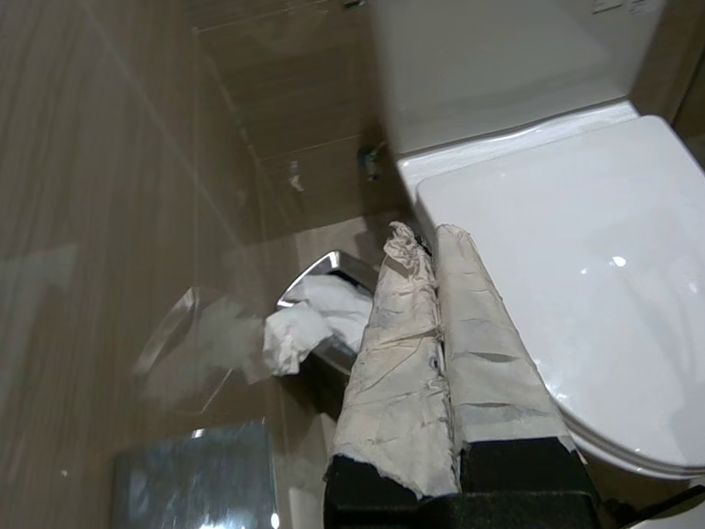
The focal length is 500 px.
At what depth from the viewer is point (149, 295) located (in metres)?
0.45

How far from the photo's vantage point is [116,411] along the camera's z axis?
35.5cm

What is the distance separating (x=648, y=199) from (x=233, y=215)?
2.032ft

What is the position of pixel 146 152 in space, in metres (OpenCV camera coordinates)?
(-0.209, -0.114, 0.523)

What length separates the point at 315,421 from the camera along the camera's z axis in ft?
3.35

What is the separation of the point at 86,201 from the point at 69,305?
92mm

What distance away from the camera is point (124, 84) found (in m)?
0.51

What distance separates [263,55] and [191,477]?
2.504ft

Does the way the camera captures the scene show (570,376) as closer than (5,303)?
No

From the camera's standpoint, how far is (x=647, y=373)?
547mm

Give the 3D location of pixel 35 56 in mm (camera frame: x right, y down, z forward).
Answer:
(-221, -145, 363)

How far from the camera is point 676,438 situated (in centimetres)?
50.6

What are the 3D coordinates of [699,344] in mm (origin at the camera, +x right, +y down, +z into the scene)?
(406, 93, 554)

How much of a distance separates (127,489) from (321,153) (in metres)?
0.89

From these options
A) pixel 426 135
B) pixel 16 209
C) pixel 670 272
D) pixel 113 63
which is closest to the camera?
pixel 16 209

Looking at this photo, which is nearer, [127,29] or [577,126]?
[127,29]

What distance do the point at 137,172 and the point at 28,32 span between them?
0.15 metres

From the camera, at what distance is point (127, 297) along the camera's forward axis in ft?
1.35

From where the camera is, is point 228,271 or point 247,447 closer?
point 247,447

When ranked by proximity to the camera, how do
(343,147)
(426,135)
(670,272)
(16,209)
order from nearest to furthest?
(16,209) → (670,272) → (426,135) → (343,147)

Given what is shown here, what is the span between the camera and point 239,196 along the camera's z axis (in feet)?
2.90

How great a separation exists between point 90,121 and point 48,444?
26.1 cm

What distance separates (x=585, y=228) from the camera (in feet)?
2.17
